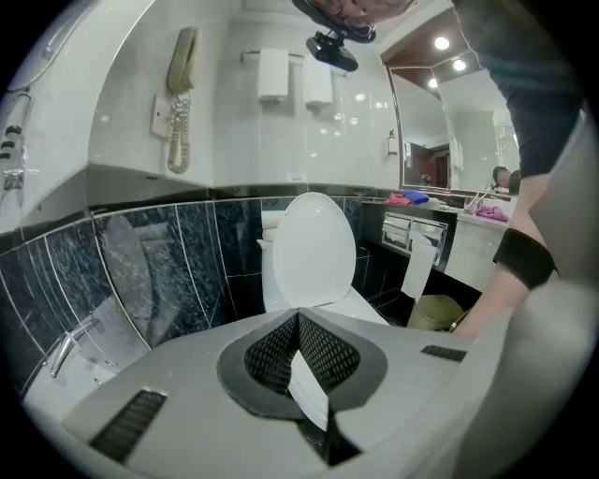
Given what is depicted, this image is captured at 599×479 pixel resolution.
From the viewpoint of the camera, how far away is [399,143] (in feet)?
2.51

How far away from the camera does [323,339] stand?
0.07 metres

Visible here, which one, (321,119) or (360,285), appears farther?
(360,285)

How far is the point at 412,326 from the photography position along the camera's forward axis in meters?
0.57

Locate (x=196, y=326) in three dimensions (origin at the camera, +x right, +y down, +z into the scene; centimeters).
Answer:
(-28.3, 25.2, 30.8)

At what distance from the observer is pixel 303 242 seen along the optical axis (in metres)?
0.53

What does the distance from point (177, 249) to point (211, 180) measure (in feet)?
1.33

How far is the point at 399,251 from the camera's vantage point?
1.916ft

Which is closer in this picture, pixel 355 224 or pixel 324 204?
pixel 324 204

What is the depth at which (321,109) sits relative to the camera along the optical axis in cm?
60.0

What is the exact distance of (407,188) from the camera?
0.82 metres

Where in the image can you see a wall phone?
(177, 94)

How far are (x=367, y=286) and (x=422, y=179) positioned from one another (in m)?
0.91

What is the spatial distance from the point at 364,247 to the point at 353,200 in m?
0.33

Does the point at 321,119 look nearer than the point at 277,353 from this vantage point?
No

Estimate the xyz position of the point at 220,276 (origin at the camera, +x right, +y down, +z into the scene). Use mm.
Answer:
(-366, 188, 617)

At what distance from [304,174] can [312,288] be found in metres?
0.54

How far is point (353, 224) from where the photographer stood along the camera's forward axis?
0.83 m

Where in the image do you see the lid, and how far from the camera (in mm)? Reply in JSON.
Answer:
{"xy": [314, 247], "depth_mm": 541}
